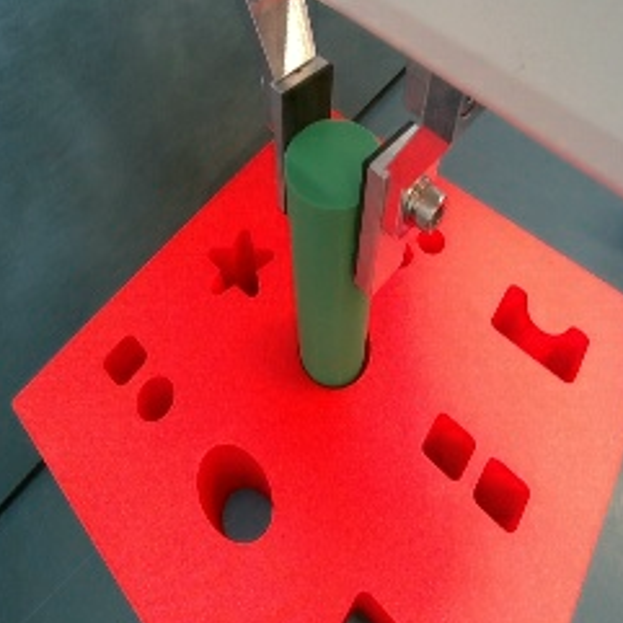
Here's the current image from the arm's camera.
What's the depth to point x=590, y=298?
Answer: 20.6 cm
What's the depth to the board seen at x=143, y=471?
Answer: 17.7 cm
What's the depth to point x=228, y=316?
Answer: 21.1 cm
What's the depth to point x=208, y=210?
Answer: 24.3 cm
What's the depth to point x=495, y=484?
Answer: 18.3 cm
